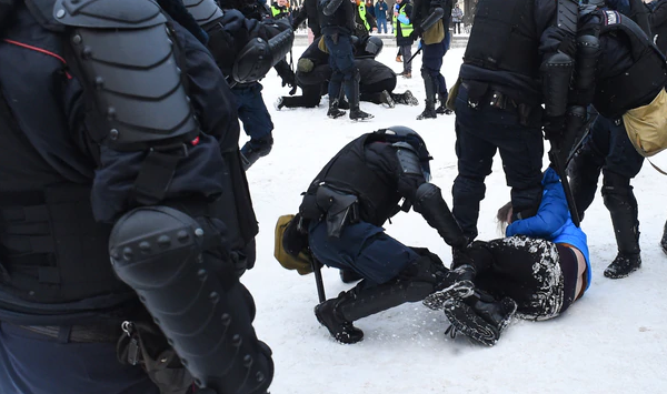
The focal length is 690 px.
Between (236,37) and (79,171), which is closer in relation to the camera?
(79,171)

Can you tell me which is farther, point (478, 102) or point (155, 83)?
point (478, 102)

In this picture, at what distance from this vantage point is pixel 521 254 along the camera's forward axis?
12.4ft

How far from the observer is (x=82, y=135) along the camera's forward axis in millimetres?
1279

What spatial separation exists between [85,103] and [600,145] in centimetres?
415

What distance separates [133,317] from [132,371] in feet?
0.42

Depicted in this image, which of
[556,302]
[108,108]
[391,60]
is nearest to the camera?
[108,108]

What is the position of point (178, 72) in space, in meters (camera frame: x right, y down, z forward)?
(-0.29, -0.23, 1.27)

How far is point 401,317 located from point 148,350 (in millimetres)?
2553

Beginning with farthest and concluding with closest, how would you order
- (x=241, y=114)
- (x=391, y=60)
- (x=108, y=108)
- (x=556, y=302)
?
1. (x=391, y=60)
2. (x=241, y=114)
3. (x=556, y=302)
4. (x=108, y=108)

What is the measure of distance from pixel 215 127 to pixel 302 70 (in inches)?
342

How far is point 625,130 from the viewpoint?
4.38 m

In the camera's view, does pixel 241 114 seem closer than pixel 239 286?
No

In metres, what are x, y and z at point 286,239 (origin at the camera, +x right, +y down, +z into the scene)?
(-0.26, 0.24, 3.89)

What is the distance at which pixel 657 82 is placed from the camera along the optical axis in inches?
165

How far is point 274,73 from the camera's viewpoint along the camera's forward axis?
14.1 metres

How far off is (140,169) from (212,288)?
0.26 meters

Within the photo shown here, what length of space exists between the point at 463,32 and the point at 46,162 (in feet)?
100

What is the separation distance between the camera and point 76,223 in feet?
4.56

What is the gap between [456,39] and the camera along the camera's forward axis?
71.4ft

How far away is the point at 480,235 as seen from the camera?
5.18 metres

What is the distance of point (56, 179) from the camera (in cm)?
135

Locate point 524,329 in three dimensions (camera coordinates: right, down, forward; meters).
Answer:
(1.02, 0.71, 3.70)
